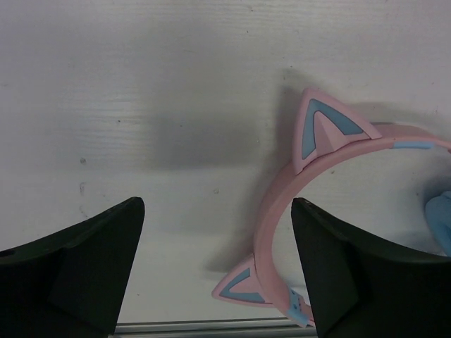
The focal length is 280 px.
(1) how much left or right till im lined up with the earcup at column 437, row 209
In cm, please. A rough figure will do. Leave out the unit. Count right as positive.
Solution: 16
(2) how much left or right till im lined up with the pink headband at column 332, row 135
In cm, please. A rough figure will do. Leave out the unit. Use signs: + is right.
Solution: 7
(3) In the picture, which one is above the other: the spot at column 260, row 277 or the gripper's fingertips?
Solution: the gripper's fingertips
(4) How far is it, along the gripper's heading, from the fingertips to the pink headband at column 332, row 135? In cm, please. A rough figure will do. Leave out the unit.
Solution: 4
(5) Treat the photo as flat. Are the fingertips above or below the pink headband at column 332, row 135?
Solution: below
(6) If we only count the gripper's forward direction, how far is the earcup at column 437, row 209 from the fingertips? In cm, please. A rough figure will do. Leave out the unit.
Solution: 2
